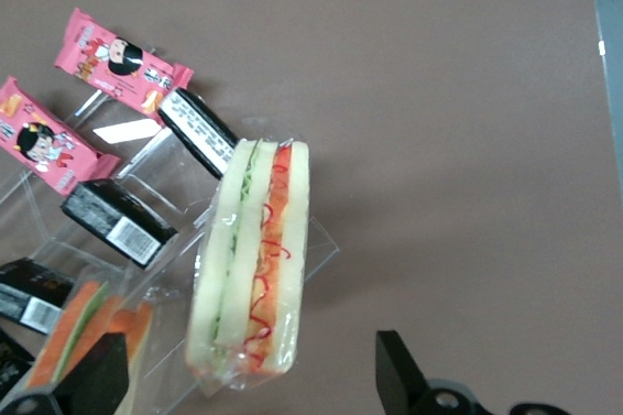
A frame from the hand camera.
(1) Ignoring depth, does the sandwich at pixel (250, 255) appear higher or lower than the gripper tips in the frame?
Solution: higher
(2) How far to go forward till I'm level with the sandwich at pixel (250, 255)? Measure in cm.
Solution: 6.6
